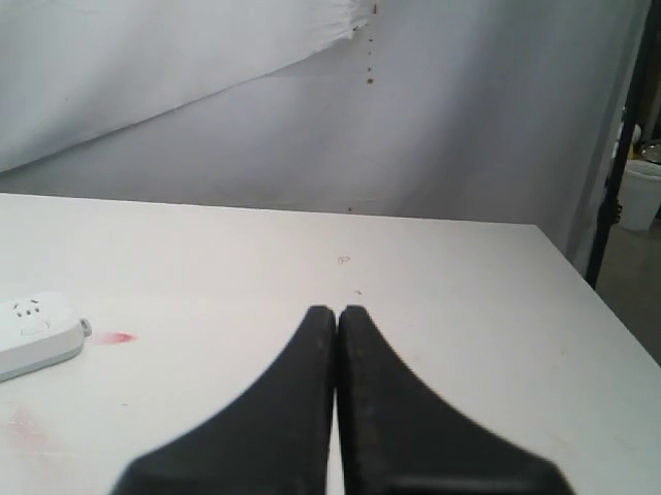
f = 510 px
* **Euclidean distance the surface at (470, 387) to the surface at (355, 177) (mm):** 571
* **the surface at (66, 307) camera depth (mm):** 427
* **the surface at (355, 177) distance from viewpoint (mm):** 941
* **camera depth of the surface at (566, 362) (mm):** 460
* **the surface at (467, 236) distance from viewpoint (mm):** 673
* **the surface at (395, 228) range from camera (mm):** 675
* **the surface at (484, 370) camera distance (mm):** 438
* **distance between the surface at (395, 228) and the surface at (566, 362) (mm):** 276
